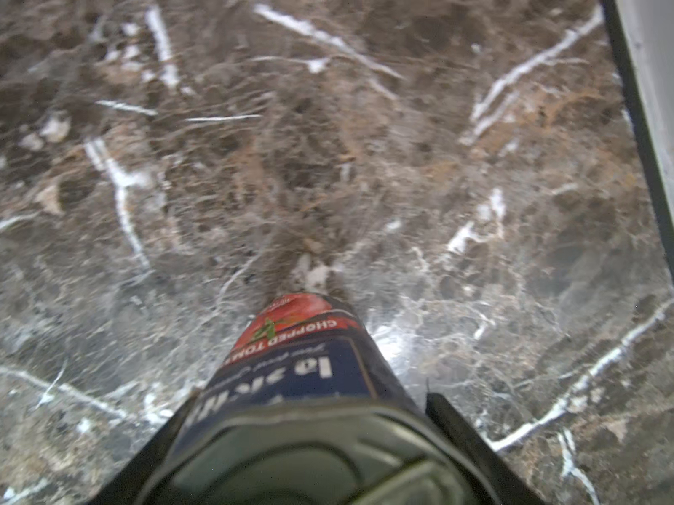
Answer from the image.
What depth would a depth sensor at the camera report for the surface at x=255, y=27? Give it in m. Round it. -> 0.15
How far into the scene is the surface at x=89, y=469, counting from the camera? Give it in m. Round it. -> 0.16
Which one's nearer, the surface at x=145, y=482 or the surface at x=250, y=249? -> surface at x=145, y=482
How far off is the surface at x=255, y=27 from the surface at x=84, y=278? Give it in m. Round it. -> 0.16
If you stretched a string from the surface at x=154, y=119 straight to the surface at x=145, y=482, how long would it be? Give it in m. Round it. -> 0.16
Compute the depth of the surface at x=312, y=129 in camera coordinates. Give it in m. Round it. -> 0.16
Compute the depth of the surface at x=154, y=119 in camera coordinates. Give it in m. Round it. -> 0.15
